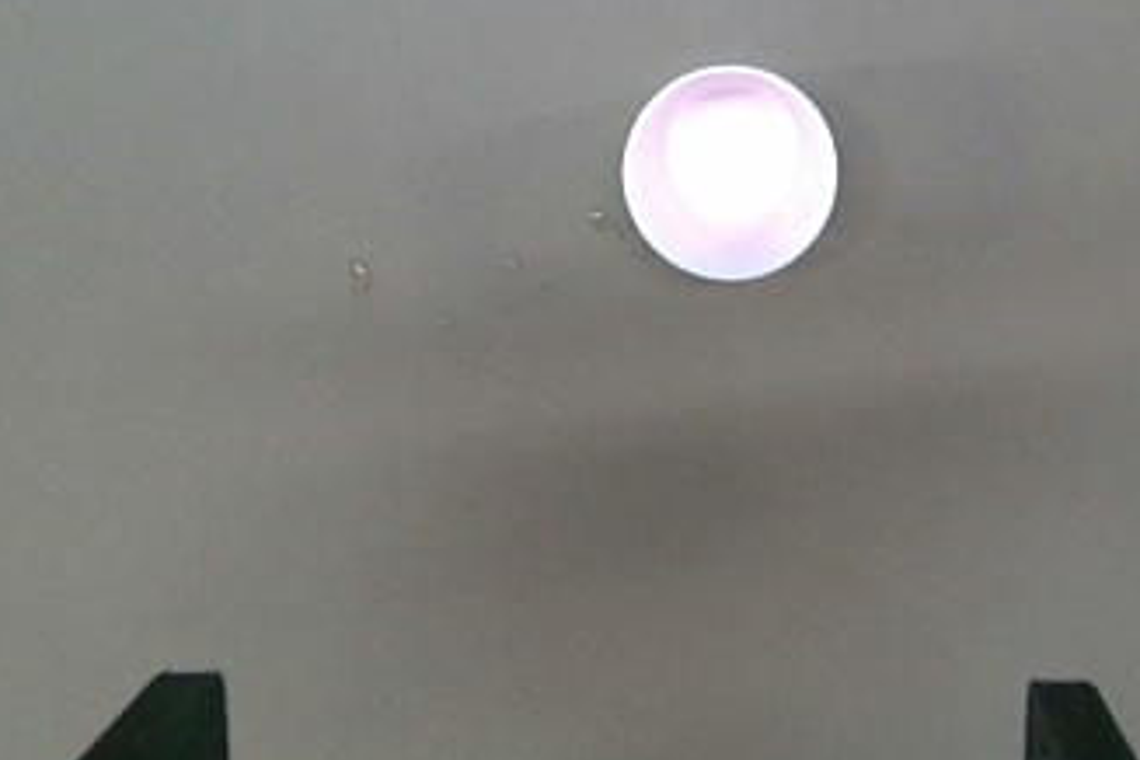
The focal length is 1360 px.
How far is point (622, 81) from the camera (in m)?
0.558
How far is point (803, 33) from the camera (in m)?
0.555
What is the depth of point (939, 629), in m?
0.600
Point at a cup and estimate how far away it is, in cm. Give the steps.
Pixel: (730, 172)
Edges: (622, 174), (838, 174)
Apparent size = 838 - 622 = 216 px
True size ≈ 8.6 cm
Depth = focal length × true size / apparent size = 1360 × 8.6 / 216 = 54.1 cm
